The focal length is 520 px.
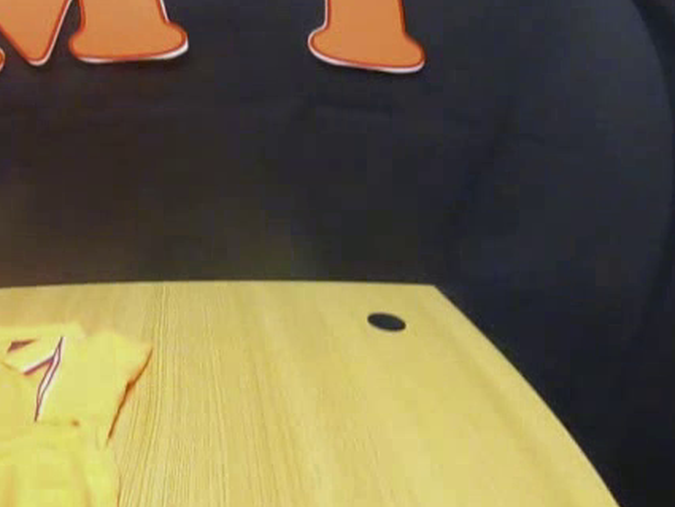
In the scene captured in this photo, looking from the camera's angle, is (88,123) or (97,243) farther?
(97,243)

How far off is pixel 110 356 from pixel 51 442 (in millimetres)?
157

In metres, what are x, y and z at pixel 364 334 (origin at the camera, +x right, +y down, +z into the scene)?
(0.035, 0.113, 0.654)

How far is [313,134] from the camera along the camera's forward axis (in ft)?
2.32

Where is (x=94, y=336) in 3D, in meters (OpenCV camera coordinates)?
(-0.276, 0.104, 0.526)

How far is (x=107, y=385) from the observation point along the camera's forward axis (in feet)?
1.44

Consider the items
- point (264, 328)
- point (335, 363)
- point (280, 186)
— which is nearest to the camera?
point (335, 363)

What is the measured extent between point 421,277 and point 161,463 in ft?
1.93

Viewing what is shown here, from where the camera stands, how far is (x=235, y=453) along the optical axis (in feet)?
1.26

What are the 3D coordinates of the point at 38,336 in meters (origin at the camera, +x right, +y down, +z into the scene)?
(-0.357, 0.106, 0.528)

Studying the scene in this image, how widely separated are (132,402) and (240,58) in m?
0.51

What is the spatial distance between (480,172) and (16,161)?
0.69 m

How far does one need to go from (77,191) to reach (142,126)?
145mm

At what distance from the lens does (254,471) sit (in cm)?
36.6

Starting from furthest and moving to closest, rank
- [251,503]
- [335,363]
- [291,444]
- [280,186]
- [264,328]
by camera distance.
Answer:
[280,186] → [264,328] → [335,363] → [291,444] → [251,503]

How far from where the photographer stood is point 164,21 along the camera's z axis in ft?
1.93

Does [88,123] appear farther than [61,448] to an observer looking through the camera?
Yes

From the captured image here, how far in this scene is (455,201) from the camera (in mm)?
799

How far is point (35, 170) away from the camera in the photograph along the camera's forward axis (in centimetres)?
62.4

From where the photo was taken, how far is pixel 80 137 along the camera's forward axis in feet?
2.05

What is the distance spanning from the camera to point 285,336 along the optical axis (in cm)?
61.8

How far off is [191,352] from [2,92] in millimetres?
475

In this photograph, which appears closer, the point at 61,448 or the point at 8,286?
the point at 61,448
